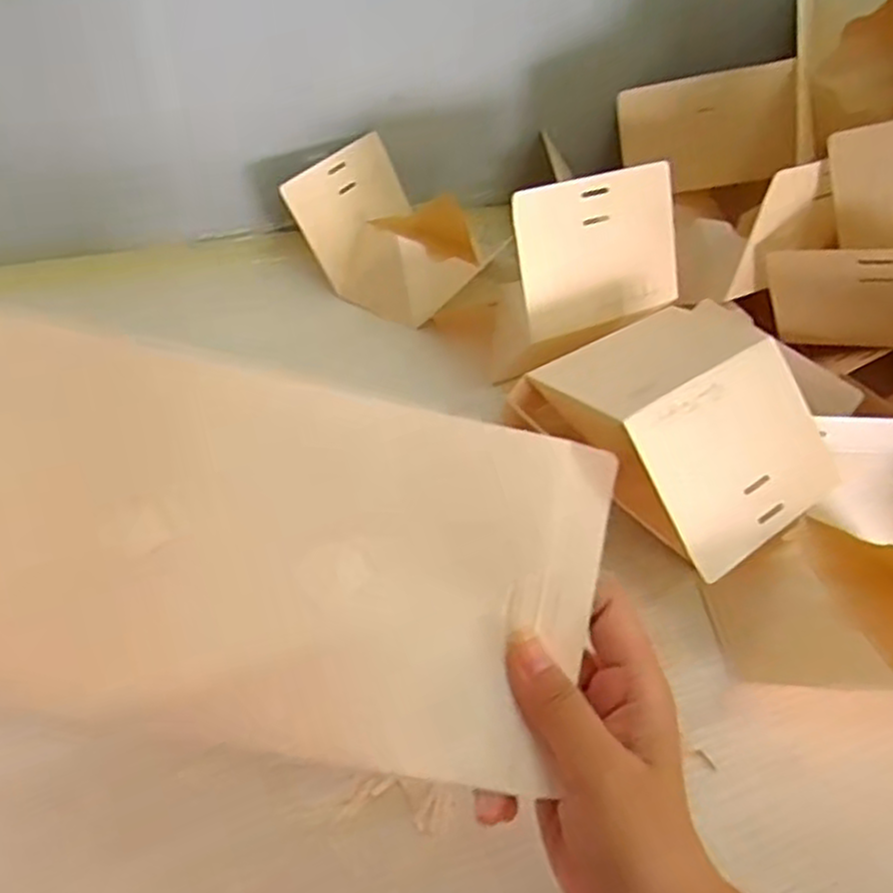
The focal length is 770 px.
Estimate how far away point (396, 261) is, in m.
0.596
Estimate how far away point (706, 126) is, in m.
0.580
